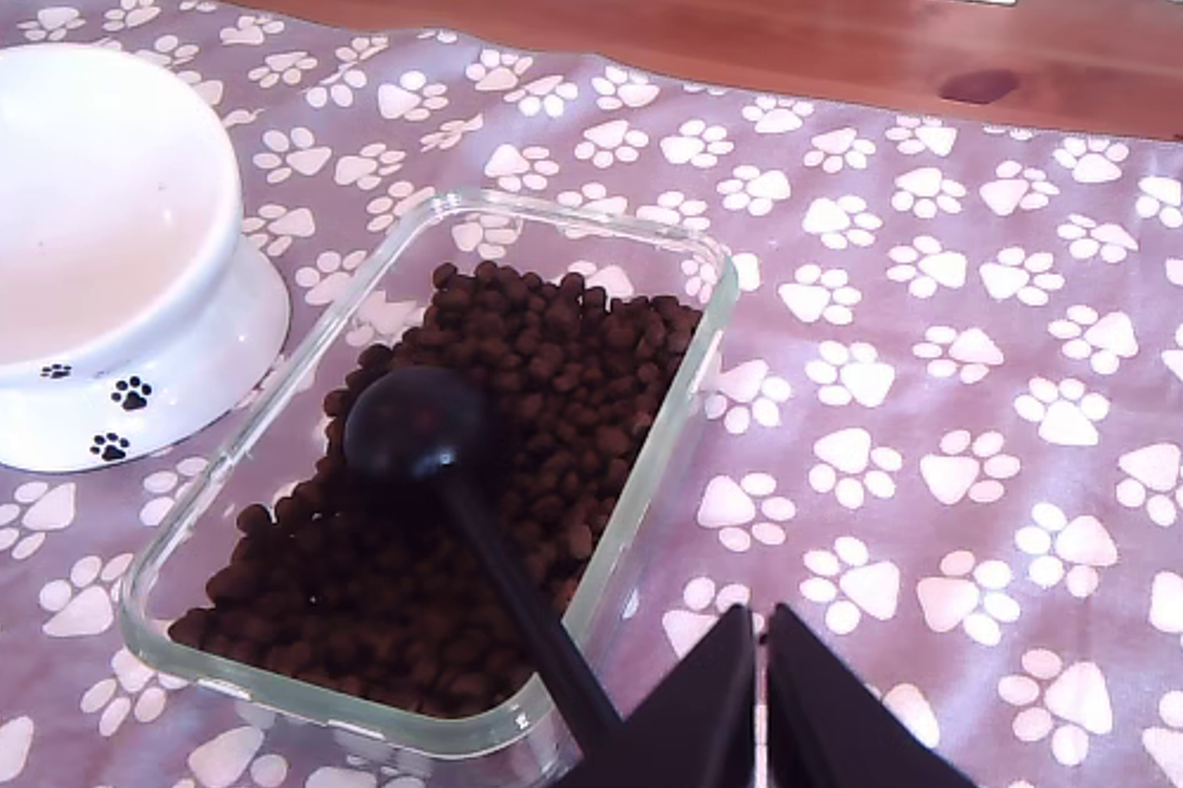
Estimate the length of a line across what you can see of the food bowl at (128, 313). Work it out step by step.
Real size ~ 14.2 cm
Edge pixels: (128, 57), (128, 457)
Apparent size = 457 - 57 = 400 px
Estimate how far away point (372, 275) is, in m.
0.344
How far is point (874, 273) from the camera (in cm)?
43.0
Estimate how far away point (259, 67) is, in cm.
53.4
